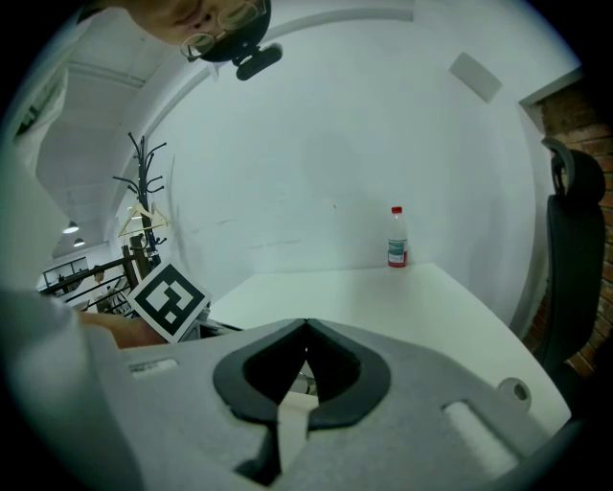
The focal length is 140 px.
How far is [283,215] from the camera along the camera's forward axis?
0.607 metres

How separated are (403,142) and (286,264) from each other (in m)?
0.697

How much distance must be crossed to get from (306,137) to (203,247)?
2.807 feet

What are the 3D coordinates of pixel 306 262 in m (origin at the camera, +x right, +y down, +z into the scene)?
(-0.002, 0.077, 0.622)

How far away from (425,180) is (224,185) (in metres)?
0.906

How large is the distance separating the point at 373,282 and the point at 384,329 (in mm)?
206

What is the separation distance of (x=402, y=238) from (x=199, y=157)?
1.107 m

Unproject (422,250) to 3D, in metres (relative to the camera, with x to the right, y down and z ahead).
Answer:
(0.452, 0.024, 0.478)

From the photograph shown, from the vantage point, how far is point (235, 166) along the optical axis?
62.2 cm

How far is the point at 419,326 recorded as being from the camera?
9.05 inches

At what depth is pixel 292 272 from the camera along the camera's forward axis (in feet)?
2.129

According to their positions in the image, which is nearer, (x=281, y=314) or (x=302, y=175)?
(x=281, y=314)

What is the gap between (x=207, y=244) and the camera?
0.790 m

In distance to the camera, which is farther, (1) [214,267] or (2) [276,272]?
(1) [214,267]

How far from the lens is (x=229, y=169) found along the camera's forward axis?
0.635 metres

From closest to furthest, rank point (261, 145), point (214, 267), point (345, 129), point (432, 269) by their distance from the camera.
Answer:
point (432, 269) < point (345, 129) < point (261, 145) < point (214, 267)

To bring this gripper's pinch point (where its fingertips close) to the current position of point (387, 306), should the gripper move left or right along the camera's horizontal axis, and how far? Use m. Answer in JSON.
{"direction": "right", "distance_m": 0.207}

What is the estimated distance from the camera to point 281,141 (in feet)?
1.764

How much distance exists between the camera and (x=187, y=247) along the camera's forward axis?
87.2cm

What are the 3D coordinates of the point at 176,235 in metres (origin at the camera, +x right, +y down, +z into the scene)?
(-1.011, -0.071, 0.893)

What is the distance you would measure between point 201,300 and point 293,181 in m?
0.546

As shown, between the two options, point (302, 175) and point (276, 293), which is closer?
point (276, 293)

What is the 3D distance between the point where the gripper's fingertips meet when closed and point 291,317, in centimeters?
28.1

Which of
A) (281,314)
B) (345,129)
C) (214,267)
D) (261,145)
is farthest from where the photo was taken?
(214,267)

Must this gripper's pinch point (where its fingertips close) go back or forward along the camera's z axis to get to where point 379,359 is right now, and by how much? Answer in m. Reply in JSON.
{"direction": "back", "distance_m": 0.055}

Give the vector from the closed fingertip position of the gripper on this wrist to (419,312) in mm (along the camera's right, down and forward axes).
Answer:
(264, 103, 160)

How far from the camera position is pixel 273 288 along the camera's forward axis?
529 millimetres
